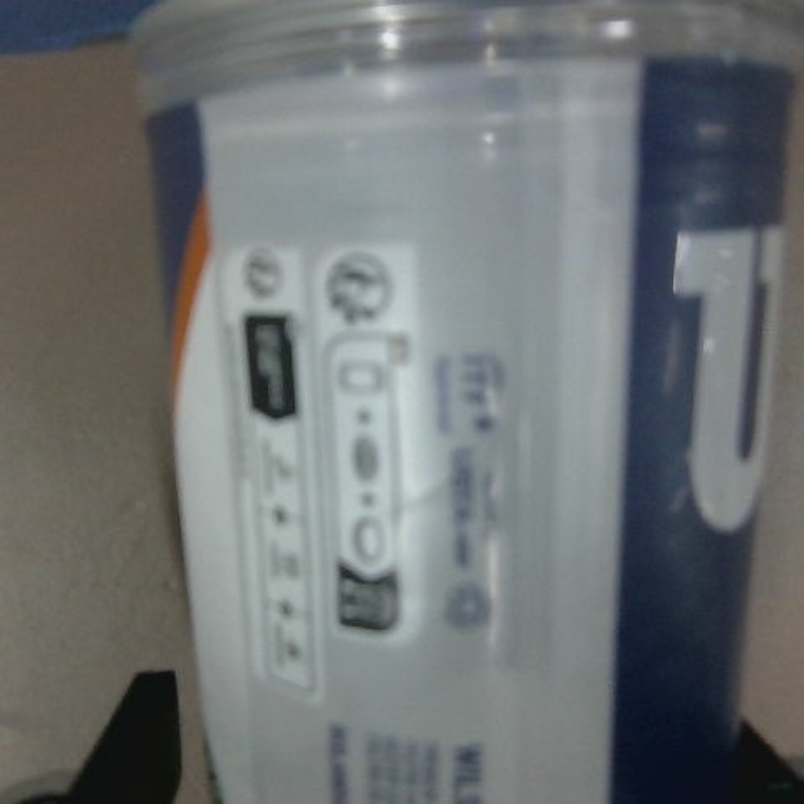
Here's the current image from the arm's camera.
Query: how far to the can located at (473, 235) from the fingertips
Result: 0.120 m
